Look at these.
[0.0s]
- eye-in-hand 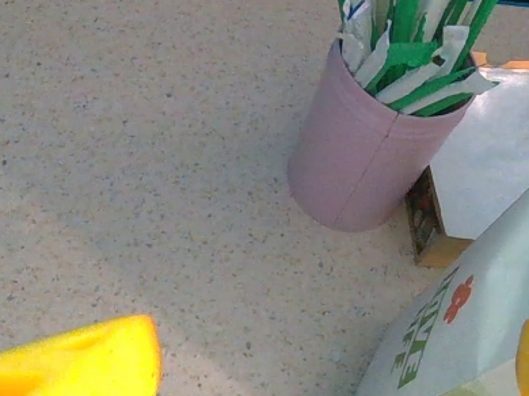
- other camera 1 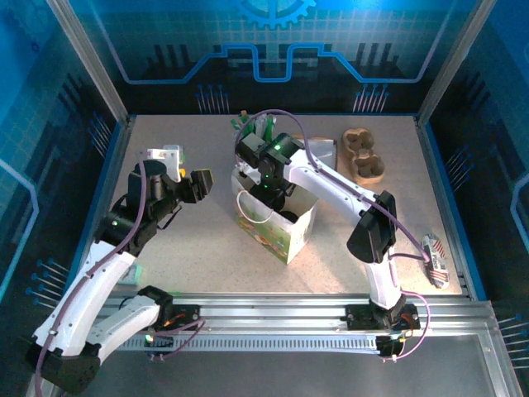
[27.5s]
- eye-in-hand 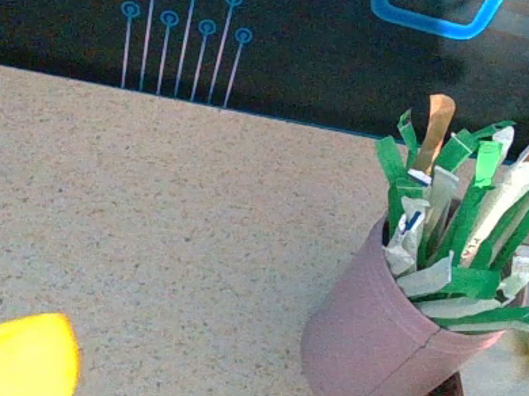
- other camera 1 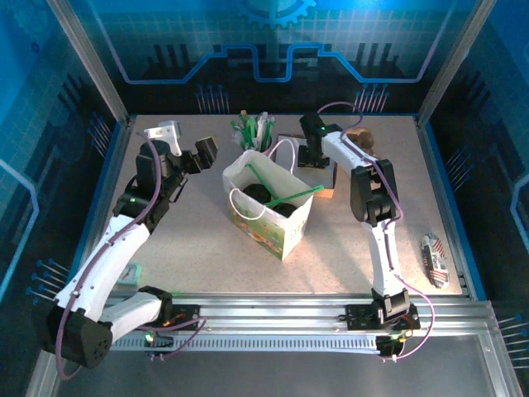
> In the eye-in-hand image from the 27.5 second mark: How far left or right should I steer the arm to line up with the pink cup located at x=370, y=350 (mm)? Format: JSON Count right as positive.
{"right_mm": 22}
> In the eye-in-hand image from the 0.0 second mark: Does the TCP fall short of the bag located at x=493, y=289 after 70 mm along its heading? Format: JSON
{"value": true}
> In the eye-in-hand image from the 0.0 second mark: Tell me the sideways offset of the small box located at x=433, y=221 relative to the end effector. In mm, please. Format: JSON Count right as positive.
{"right_mm": 76}
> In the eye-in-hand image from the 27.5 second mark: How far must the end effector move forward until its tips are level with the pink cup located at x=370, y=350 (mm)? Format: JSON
{"value_mm": 172}
